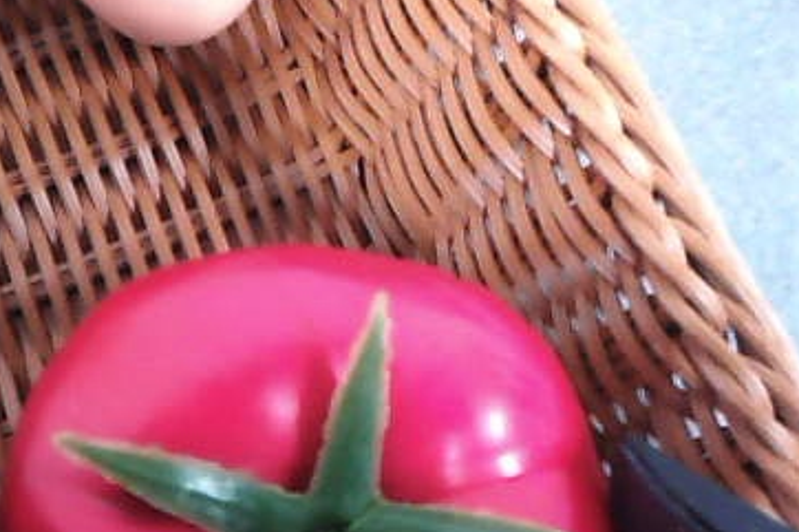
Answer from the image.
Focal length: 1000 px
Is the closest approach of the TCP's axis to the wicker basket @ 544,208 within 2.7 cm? No.
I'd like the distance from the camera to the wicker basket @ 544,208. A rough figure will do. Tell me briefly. Looks like 15 cm.
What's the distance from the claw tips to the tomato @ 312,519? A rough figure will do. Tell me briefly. About 1 cm from the tomato @ 312,519.
